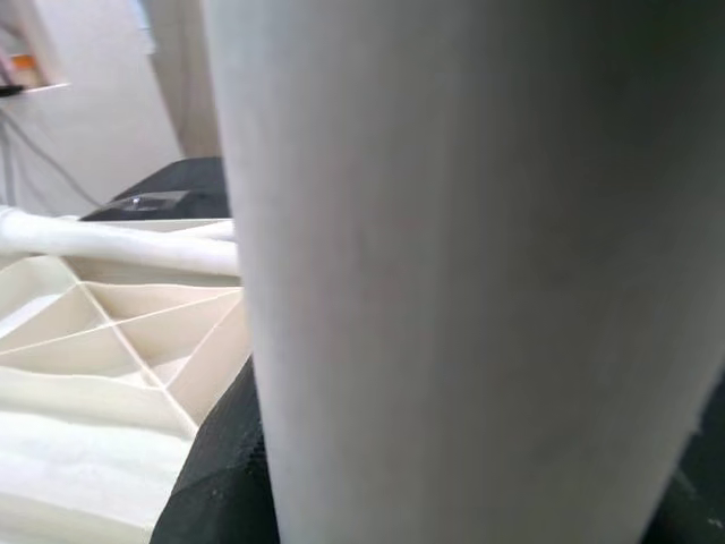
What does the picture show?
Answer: A broad pale column fills much of the close-up view, with a cream-coloured ribbed plastic piece and dark gripper parts beside it.
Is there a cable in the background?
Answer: Yes, at the left.
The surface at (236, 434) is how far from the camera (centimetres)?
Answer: Roughly 6.2 cm.
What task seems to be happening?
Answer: It looks like plastic furniture, perhaps a small table, is being assembled or taken apart.
